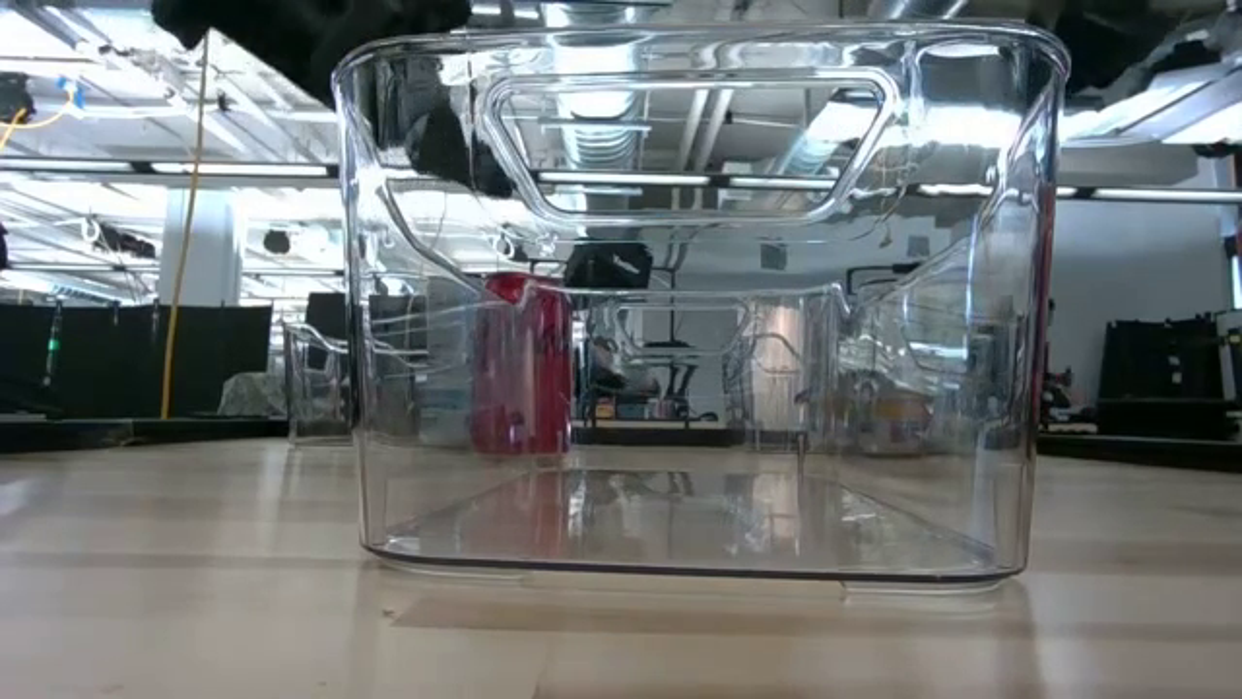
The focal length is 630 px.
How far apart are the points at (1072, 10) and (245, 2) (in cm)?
42.0
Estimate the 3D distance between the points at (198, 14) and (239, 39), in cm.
2.8
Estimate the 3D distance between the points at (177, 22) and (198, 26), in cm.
1.7
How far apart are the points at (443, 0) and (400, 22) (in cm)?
8.0
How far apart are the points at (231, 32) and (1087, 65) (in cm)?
44.0
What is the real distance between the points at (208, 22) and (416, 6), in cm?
12.4
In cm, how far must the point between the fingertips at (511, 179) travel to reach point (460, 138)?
4.8
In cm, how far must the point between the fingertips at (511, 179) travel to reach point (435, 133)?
5.8
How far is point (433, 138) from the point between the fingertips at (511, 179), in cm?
5.9
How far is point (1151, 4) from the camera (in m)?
0.308
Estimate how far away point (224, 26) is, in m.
0.363
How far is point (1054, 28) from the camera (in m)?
0.285
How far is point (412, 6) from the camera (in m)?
0.362
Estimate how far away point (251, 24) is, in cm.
35.5
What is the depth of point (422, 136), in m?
0.350
